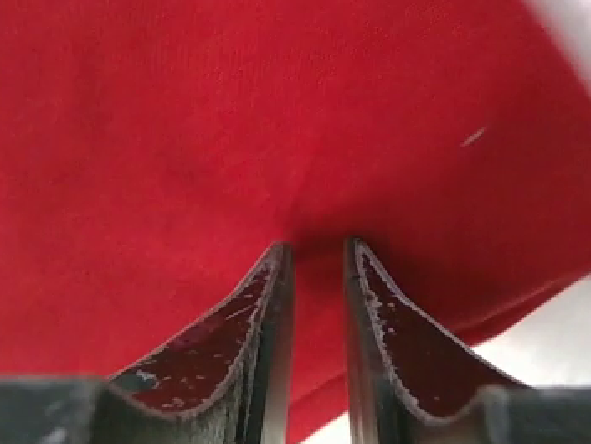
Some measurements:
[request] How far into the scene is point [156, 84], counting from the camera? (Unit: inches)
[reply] That's 6.5 inches.
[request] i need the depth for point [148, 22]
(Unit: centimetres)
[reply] It's 16.2 centimetres away.
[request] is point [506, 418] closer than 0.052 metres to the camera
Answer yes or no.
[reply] Yes
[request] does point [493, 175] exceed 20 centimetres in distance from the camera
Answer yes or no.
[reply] No
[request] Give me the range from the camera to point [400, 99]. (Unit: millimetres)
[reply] 135 millimetres or so.
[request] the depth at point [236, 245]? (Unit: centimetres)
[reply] Its depth is about 16.5 centimetres.
